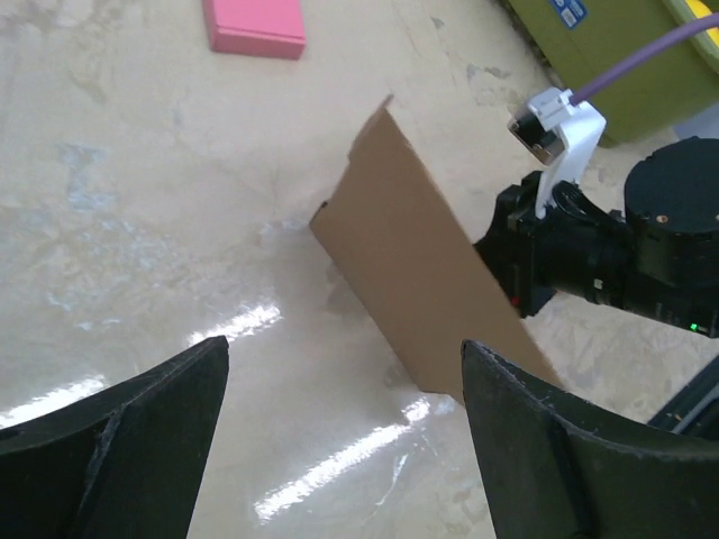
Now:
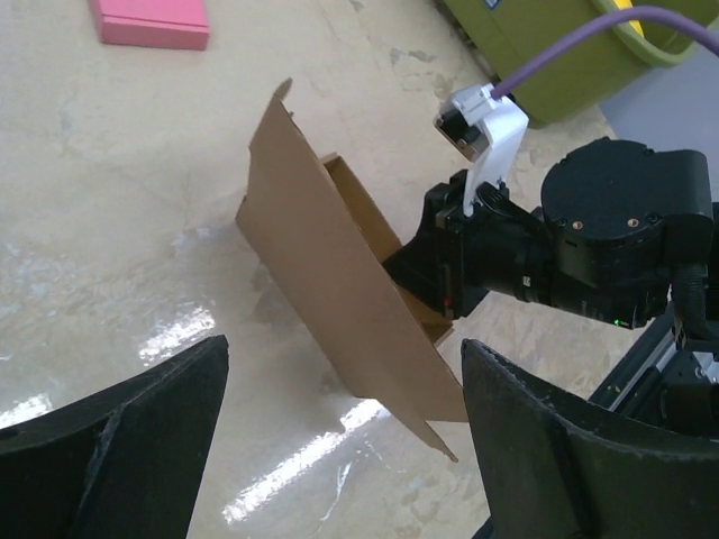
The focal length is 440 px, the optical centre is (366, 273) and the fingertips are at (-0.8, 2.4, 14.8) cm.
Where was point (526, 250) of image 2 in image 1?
[599, 252]
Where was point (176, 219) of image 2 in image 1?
[265, 210]
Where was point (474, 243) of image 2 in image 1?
[545, 243]
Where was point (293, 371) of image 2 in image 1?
[360, 360]
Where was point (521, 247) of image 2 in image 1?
[595, 248]
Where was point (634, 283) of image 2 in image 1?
[716, 284]
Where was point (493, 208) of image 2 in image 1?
[567, 209]
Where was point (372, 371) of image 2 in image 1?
[439, 363]
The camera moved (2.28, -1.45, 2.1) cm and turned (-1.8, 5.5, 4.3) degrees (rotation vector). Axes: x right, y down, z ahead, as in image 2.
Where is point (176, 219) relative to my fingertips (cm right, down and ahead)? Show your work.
Same point in image 1: (265, 210)
Lens distortion: small
With the camera's turn undone = (265, 210) rotated by (1.8, -5.5, -4.3) degrees = (214, 204)
Disparity in x = 214 - 176 = 38 px
Pixels from centre = 214 - 366 = -152 px
Depth = (focal length * move right - pixels from centre * move ahead) / disparity = (440 * 2.28 - (-152) * 2.1) / 38 = (1003.2 - (-319.2)) / 38 = 1322.4 / 38 = 34.8 cm
Right of the camera = (x - centre x) * depth / focal length = (176 - 366) * 34.8 / 440 = -15.0 cm
Down from the camera = (y - centre y) * depth / focal length = (219 - 273) * 34.8 / 440 = -4.3 cm
From the fingertips = (right, down, depth) - fingertips = (-15.0, -4.3, 34.8) - (-0.8, 2.4, 14.8) = (-14.2, -6.7, 20.0) cm
Is that point where the fingertips would close? no
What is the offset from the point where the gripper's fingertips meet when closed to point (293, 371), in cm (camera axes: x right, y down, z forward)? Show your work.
Same point in image 1: (360, 360)
Lens distortion: small
With the camera's turn undone = (360, 360) rotated by (1.8, -5.5, -4.3) degrees = (324, 348)
Disparity in x = 324 - 293 = 31 px
Pixels from centre = 324 - 366 = -42 px
Depth = (focal length * move right - pixels from centre * move ahead) / disparity = (440 * 2.28 - (-42) * 2.1) / 31 = (1003.2 - (-88.2)) / 31 = 1091.4 / 31 = 35.2 cm
Right of the camera = (x - centre x) * depth / focal length = (293 - 366) * 35.2 / 440 = -5.8 cm
Down from the camera = (y - centre y) * depth / focal length = (371 - 273) * 35.2 / 440 = 7.8 cm
From the fingertips = (right, down, depth) - fingertips = (-5.8, 7.8, 35.2) - (-0.8, 2.4, 14.8) = (-5.0, 5.4, 20.4) cm
Is that point where the fingertips would close? no
